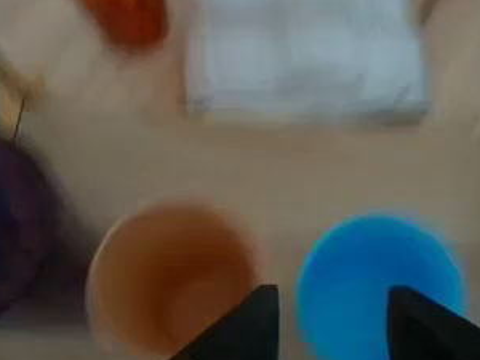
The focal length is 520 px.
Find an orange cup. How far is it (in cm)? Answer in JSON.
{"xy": [172, 271], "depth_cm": 28.2}
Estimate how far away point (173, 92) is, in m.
0.452
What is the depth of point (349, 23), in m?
0.451
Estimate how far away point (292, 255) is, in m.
0.370
